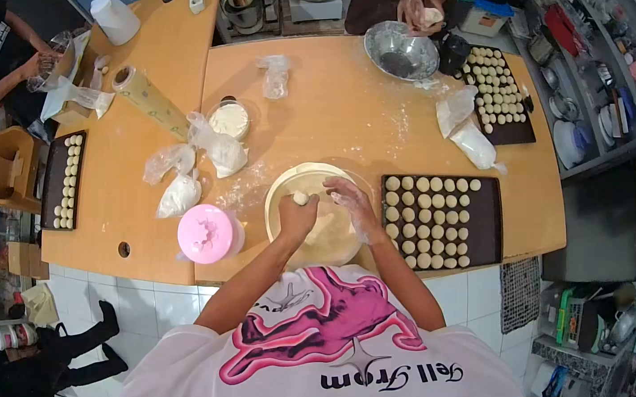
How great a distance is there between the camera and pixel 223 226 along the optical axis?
1.672ft

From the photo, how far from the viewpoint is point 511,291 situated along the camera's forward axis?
1.303 meters

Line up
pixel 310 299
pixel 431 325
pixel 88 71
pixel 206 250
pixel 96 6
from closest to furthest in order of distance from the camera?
pixel 310 299, pixel 431 325, pixel 206 250, pixel 96 6, pixel 88 71

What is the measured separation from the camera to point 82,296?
123.6 cm

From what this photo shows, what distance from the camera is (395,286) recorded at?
1.448 ft

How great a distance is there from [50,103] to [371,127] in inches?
41.60

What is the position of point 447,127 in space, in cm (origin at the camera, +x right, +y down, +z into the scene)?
(36.1, -18.8, 68.1)

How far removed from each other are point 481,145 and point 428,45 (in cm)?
32.6

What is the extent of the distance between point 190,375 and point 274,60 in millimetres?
724

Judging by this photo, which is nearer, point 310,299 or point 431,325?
point 310,299

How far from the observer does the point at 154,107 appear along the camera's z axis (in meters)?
0.502

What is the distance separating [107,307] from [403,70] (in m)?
1.959

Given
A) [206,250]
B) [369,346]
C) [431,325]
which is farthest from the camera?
[206,250]

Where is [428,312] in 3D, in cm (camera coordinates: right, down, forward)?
(18.8, 18.8, 40.2)

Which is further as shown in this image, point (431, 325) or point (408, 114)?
point (408, 114)

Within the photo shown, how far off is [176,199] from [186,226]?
152mm

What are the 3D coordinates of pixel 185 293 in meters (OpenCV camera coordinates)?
(-0.727, 0.545, 1.340)

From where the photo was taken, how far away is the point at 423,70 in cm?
69.2

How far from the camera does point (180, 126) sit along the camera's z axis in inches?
24.09

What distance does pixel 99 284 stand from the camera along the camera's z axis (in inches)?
50.42

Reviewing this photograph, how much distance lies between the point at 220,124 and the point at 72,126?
67.2 cm

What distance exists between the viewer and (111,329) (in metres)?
1.158

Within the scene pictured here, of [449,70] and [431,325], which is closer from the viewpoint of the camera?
[431,325]
